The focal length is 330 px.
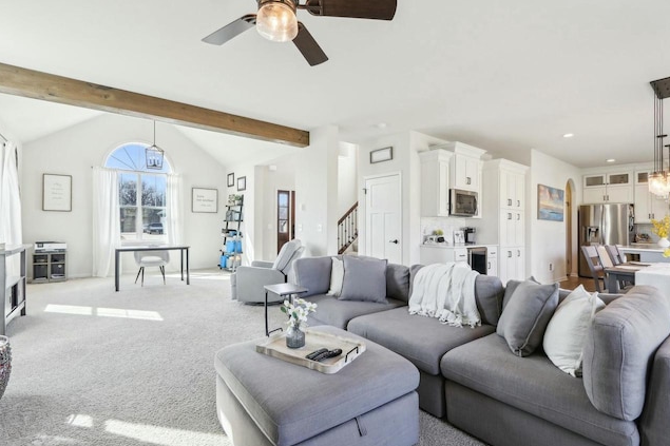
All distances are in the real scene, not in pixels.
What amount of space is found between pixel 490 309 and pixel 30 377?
3.53 meters

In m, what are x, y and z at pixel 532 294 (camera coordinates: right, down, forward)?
(1.17, 0.43, 1.93)

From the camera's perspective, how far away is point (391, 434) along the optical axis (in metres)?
1.61

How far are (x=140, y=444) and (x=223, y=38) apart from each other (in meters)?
2.46

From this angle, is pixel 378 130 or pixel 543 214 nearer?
pixel 378 130

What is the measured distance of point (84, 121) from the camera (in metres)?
7.03

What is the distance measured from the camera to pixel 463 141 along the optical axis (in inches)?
231

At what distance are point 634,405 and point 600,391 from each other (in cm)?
12

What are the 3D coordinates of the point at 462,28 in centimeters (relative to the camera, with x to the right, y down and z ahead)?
(98, -148, 249)

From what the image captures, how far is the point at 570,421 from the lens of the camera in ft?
4.73

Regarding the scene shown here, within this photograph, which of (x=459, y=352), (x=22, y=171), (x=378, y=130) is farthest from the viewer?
(x=22, y=171)

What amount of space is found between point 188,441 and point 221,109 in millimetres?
3862

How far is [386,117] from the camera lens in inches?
181

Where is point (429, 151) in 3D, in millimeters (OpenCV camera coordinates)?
(1507, -1137, 5165)

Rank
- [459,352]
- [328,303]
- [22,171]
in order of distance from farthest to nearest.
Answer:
1. [22,171]
2. [328,303]
3. [459,352]

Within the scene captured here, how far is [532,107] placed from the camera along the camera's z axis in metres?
4.10

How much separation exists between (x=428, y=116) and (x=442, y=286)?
2783 millimetres

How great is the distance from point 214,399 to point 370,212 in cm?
414

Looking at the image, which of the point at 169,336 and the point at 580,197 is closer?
the point at 169,336

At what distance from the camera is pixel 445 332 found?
87.7 inches

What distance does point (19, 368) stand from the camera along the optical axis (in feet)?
8.68

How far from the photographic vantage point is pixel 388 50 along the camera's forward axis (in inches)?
111

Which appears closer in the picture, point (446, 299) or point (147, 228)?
point (446, 299)
